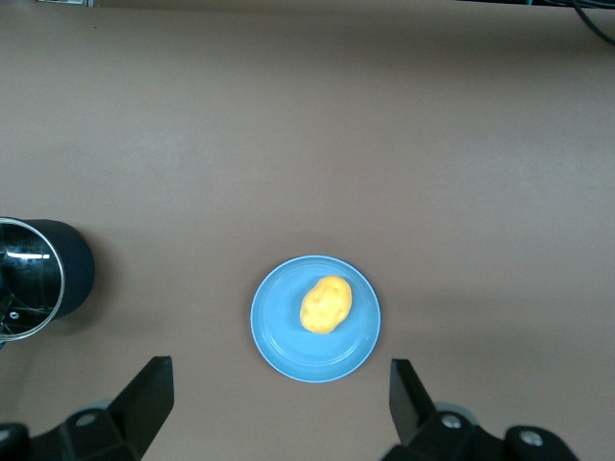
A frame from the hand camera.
Looking at this image, would you say the potato sits more than 700 millimetres from the gripper's fingertips in a direct line? Answer in JSON.
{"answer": false}
Is the plate at pixel (306, 355) within 1000 millimetres of the gripper's fingertips, taking the shortest straight path? Answer in JSON.
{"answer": true}
